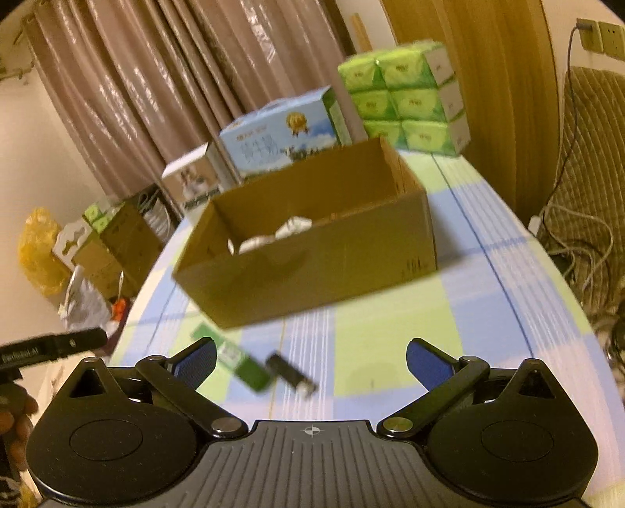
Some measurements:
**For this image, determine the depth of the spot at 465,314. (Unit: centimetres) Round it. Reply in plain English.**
From the lens, the spot at 465,314 is about 31 cm away.

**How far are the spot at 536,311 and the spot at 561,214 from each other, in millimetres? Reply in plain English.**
The distance separating the spot at 536,311 and the spot at 561,214 is roughly 654 mm.

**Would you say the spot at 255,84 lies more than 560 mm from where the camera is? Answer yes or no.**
yes

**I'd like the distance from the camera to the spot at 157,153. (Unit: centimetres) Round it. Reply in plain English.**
In this image, the depth of the spot at 157,153 is roughly 148 cm.

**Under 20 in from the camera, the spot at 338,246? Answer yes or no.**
yes

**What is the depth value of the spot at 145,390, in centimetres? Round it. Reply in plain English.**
Along the camera's viewing axis, the spot at 145,390 is 7 cm out.

